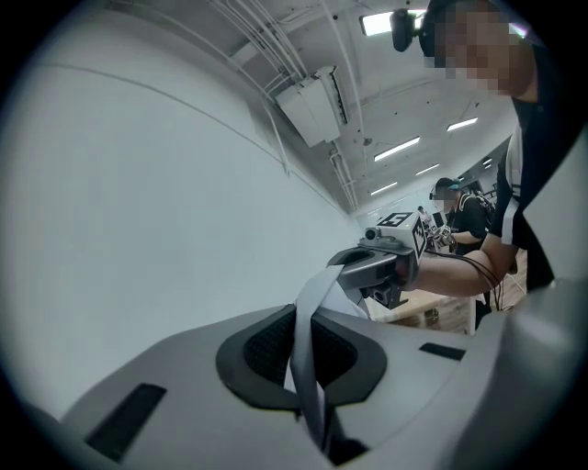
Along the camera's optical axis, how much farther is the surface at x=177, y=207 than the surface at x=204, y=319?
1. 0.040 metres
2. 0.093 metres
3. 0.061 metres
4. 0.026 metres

1

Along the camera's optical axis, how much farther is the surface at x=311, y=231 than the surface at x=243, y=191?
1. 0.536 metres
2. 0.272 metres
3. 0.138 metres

1

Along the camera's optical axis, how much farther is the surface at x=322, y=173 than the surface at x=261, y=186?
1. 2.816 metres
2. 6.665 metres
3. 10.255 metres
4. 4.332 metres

1

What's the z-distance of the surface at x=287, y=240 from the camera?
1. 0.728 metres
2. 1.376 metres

1

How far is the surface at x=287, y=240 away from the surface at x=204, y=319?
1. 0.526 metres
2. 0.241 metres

1

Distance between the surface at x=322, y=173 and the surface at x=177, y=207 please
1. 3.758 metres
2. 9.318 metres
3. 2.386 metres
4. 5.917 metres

1

